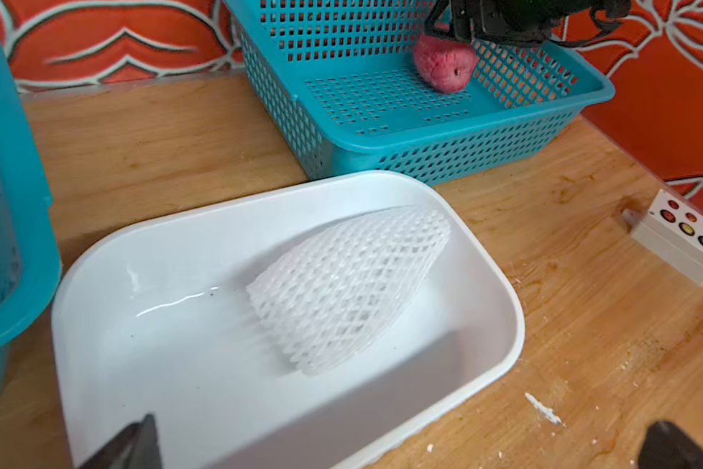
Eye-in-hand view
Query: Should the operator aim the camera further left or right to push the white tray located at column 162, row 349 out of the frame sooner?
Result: right
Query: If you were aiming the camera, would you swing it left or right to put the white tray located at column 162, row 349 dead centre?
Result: left
